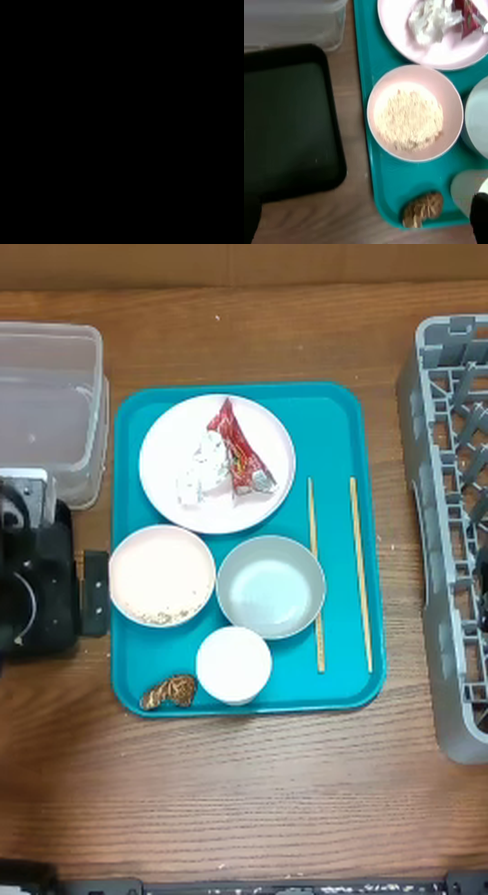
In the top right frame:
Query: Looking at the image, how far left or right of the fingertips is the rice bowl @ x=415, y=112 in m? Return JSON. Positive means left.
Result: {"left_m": -0.067}
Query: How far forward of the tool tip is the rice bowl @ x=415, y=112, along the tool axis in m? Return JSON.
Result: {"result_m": 0.206}
